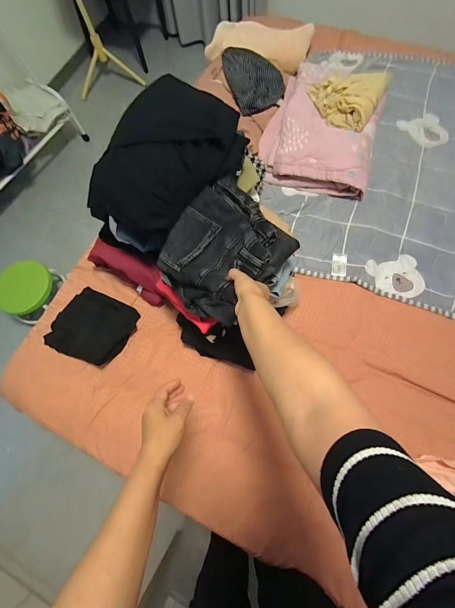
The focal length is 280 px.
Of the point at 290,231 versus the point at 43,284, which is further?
the point at 43,284

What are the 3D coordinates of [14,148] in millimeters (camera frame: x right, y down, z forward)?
(-1104, -806, 1469)

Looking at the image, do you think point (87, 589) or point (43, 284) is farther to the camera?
point (43, 284)

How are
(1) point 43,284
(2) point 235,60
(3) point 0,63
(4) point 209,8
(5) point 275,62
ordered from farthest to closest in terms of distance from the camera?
(4) point 209,8 > (3) point 0,63 > (1) point 43,284 > (5) point 275,62 > (2) point 235,60

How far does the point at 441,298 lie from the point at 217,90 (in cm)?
94.0

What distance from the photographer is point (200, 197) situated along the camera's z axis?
1.972 ft

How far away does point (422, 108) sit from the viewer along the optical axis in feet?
3.493

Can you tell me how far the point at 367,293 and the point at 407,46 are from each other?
3.856 ft

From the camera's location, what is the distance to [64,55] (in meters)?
1.808

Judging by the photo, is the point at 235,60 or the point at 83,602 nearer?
the point at 83,602

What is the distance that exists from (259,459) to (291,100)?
110.0 cm

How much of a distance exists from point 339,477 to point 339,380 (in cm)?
9.8

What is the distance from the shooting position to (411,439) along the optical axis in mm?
708

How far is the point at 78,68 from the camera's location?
1.964m

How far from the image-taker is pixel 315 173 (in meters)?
0.885

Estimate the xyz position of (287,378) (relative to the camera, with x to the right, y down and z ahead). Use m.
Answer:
(0.072, 0.089, 0.338)

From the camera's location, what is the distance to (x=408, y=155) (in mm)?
1017

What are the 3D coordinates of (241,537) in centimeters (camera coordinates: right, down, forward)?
(3.1, 53.7, 65.2)

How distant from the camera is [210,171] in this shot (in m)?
0.612

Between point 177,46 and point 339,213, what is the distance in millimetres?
2144

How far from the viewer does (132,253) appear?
2.605ft

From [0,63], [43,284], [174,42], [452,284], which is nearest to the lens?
[452,284]

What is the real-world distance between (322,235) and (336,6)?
165.2 cm
